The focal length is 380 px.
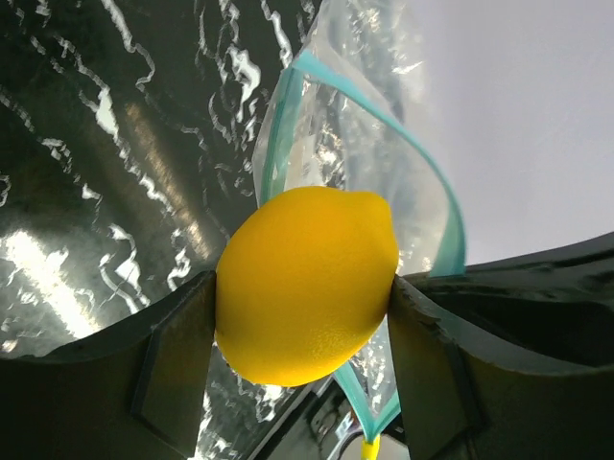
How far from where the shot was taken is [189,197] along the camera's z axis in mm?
299

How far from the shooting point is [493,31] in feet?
1.536

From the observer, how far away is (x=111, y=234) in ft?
0.847

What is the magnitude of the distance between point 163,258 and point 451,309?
22.7 cm

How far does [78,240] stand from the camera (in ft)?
0.795

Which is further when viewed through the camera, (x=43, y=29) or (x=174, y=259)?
(x=174, y=259)

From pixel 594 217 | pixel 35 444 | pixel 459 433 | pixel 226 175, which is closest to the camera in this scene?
pixel 35 444

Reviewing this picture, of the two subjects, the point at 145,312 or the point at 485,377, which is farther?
the point at 145,312

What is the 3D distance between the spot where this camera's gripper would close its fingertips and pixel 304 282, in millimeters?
26

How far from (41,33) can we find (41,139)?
59 mm

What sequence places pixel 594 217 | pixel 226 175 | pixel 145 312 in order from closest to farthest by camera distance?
pixel 145 312 → pixel 226 175 → pixel 594 217

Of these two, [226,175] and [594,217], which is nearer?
[226,175]

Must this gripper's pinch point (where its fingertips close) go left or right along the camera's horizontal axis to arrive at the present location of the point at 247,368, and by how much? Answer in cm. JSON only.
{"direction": "left", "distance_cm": 2.0}

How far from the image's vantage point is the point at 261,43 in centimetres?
32.6

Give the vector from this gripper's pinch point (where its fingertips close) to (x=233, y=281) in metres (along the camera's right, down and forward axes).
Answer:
(-0.024, -0.003, -0.020)

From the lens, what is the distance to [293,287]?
0.403 feet

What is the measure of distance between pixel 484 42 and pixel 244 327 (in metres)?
0.517

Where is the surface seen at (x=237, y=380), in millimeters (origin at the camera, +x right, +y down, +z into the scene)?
(-71, 149, 376)

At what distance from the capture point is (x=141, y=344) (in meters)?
0.076

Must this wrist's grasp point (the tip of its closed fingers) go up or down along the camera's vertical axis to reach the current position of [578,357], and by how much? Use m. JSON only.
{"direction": "down", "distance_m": 0.018}

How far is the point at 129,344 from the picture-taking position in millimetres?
74

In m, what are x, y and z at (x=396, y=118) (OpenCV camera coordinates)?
(0.126, -0.164, 0.532)

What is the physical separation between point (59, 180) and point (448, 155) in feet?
1.772

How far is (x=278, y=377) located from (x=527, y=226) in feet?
1.936

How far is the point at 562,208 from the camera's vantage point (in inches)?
21.50

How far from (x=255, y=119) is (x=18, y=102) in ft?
0.574

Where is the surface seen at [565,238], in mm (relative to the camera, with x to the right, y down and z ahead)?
(394, 7, 566)
